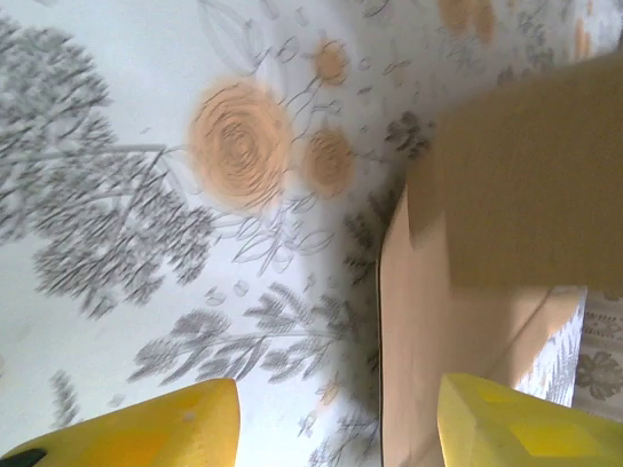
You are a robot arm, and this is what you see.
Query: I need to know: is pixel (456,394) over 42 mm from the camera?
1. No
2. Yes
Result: 2
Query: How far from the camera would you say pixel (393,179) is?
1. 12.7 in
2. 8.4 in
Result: 2
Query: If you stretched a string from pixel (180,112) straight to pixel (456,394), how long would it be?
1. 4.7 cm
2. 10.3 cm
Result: 2
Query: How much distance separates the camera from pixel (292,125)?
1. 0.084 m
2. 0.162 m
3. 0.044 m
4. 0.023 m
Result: 2
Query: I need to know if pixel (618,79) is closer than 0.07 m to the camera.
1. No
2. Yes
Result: 1
